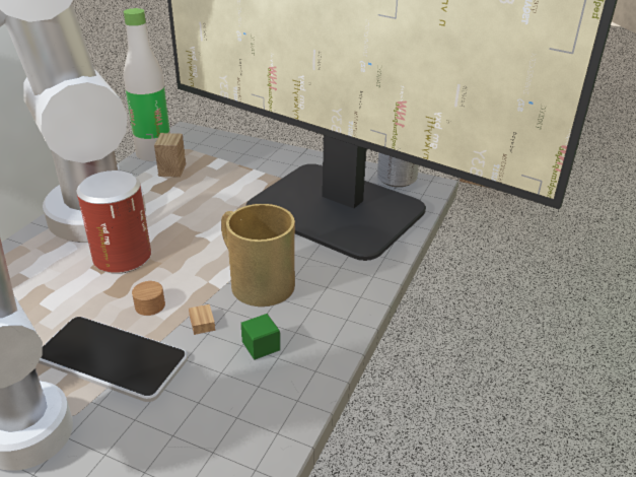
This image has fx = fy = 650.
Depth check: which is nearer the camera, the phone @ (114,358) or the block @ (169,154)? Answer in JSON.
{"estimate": "phone"}

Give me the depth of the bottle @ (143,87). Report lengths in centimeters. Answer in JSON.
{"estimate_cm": 97.6}

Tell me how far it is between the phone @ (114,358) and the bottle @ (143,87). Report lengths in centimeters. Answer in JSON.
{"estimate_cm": 47.0}

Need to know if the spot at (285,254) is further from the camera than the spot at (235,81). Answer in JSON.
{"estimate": false}

